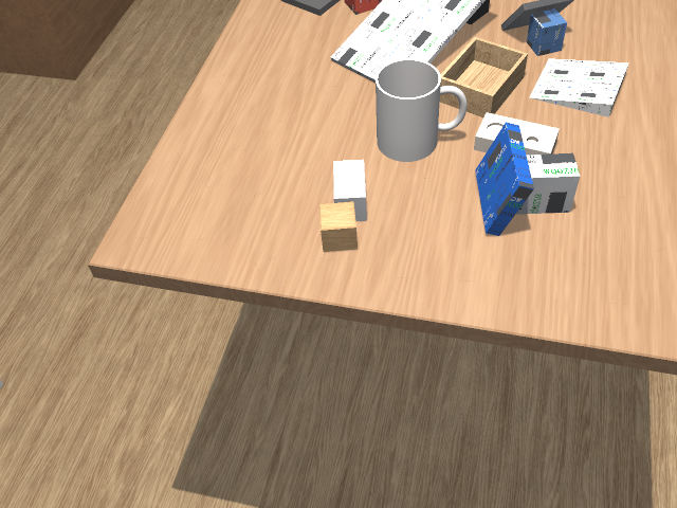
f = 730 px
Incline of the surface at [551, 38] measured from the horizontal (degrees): 90
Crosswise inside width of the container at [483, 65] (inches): 3.0
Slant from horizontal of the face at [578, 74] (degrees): 11
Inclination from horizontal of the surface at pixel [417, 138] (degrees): 90
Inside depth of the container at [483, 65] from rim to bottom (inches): 1.5
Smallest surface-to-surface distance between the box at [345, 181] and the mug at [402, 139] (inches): 2.3
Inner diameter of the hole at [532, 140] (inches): 0.6
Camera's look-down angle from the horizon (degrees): 50
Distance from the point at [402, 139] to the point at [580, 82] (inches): 11.9
